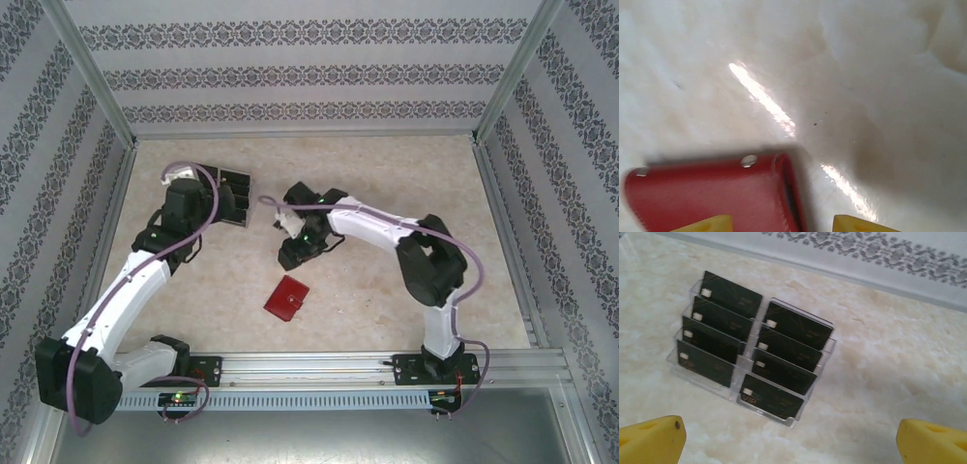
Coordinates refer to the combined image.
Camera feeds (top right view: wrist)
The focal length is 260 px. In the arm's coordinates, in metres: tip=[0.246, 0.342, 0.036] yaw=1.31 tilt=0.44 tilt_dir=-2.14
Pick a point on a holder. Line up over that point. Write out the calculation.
Holder: at (723, 203)
Spot straight below the gripper: (808, 188)
Offset right in the picture ≈ -0.037 m
Offset up in the picture ≈ -0.009 m
Picture right, in the arm's axes = (cos(yaw), sin(yaw)) = (cos(1.31), sin(1.31)) = (0.258, 0.966)
Picture up, in the arm's axes = (-sin(yaw), cos(yaw)) = (-0.966, 0.258)
Move = offset right × picture right + offset up × picture up = -0.037 × (0.258, 0.966) + (-0.009) × (-0.966, 0.258) = (-0.001, -0.038) m
Goal = tip + move = (0.246, 0.342) + (-0.001, -0.038) = (0.245, 0.304) m
Length of the move = √((-0.001)² + (-0.038)²) = 0.038 m
Lined up before moving (within 0.02 m)? 0.038 ≥ 0.02, so no
